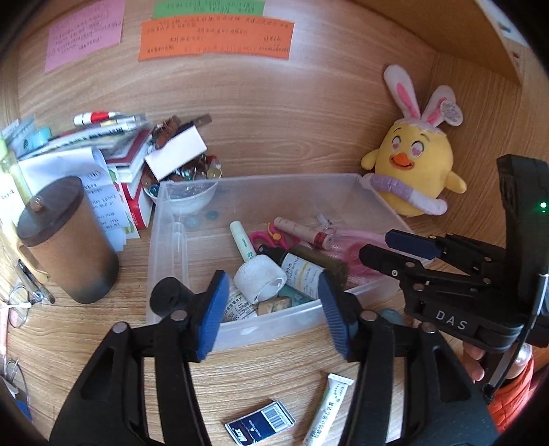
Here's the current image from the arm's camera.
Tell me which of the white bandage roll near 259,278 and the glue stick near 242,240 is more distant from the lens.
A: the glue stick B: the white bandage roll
A
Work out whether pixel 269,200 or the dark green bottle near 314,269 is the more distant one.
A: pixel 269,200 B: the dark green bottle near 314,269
A
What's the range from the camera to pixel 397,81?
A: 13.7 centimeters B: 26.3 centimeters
B
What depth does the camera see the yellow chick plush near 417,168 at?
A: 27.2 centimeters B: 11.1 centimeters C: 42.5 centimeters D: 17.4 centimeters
A
